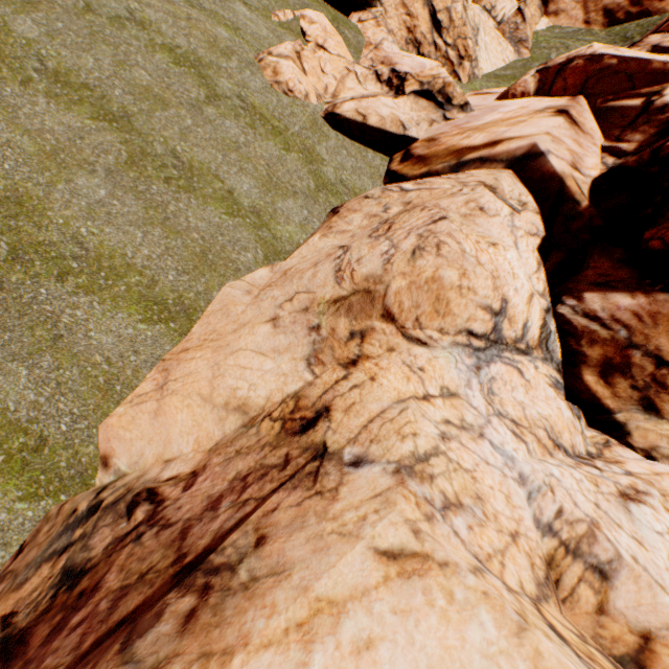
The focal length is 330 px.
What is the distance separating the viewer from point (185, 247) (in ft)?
22.9

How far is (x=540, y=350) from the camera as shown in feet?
20.1

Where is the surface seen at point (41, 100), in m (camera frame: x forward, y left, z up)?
(7.06, 6.19, 4.93)

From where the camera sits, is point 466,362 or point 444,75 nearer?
point 466,362

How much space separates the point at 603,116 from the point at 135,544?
15.3 metres

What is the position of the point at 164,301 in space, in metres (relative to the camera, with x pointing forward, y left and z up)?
(6.49, 3.30, 0.64)

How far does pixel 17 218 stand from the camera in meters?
5.96

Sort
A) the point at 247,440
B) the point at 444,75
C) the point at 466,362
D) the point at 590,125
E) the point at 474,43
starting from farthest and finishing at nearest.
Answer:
the point at 474,43, the point at 444,75, the point at 590,125, the point at 466,362, the point at 247,440

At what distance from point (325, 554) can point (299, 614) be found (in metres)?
0.47

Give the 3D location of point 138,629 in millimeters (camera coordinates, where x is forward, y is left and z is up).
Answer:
(2217, 1299, -1957)

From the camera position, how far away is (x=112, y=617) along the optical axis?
8.80ft

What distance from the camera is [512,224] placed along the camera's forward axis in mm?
7066

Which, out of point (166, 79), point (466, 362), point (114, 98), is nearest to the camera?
point (466, 362)

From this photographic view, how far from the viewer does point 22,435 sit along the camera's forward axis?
205 inches

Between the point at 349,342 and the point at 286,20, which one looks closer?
the point at 349,342

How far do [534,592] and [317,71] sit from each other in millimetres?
13722

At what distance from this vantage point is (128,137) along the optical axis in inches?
293

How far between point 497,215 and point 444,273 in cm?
253

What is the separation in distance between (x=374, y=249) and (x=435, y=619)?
5.29m

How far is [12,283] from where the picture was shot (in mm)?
5625

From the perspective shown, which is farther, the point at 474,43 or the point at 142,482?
the point at 474,43

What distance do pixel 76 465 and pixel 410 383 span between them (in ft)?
17.7

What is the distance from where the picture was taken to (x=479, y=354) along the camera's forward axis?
5.45m
